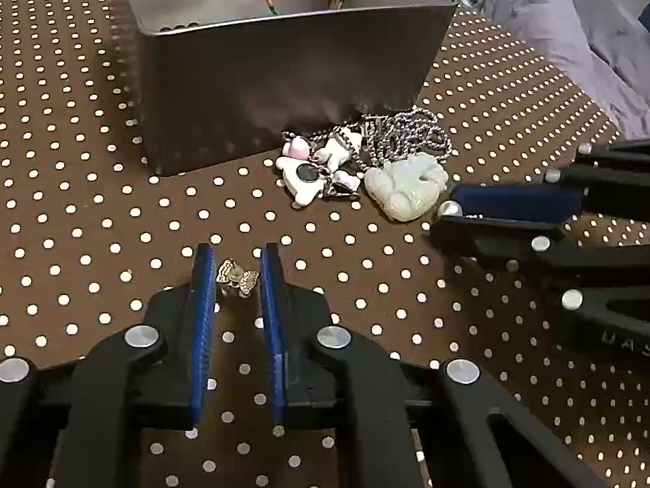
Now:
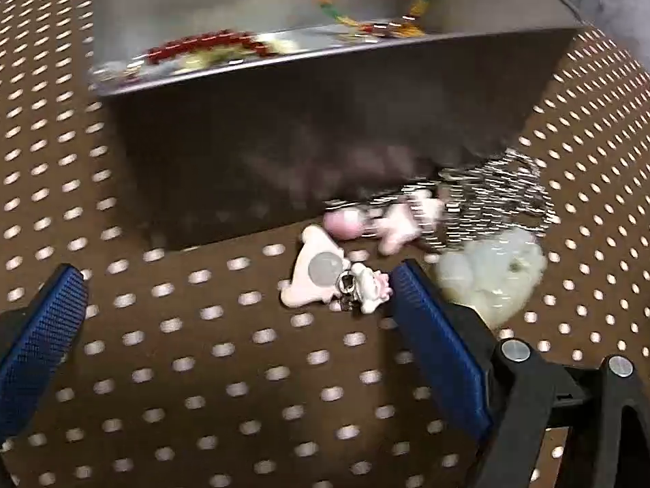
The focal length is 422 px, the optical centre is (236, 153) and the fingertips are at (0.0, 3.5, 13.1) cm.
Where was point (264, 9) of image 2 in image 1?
[222, 10]
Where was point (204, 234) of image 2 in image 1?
[189, 164]
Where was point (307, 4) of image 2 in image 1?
[254, 6]
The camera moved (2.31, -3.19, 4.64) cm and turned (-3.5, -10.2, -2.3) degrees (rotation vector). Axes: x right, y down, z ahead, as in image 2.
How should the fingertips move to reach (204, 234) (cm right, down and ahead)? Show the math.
Match in image 1: (189, 164)
Lens distortion: small
Without the rotation = (189, 164) rotated by (3.5, 10.2, 2.3) degrees = (264, 138)
Disparity in y = 138 - 234 = -96 px
Pixels from centre = 138 - 153 = -15 px
Depth = (focal length * move down - pixels from centre * move ahead) / disparity = (422 * (-3.19) - (-15) * 4.64) / (-96) = (-1346.18 - (-69.6)) / (-96) = -1276.58 / (-96) = 13.3 cm
Right of the camera = (x - centre x) * depth / focal length = (204 - 236) * 13.3 / 422 = -1.0 cm
Down from the camera = (y - centre y) * depth / focal length = (234 - 153) * 13.3 / 422 = 2.6 cm
From the fingertips = (right, down, depth) - fingertips = (-1.0, 2.6, 13.3) - (0.0, 3.5, 13.1) = (-1.0, -0.9, 0.2) cm
Between the fingers? yes
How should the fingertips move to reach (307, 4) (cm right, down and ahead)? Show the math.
Match in image 1: (254, 6)
Lens distortion: too large to triangulate
Estimated depth ~ 17.8 cm
Right of the camera ~ 3.2 cm
Down from the camera ~ -6.6 cm
From the fingertips = (right, down, depth) - fingertips = (3.2, -6.6, 17.8) - (0.0, 3.5, 13.1) = (3.2, -10.1, 4.7) cm
Between the fingers? no
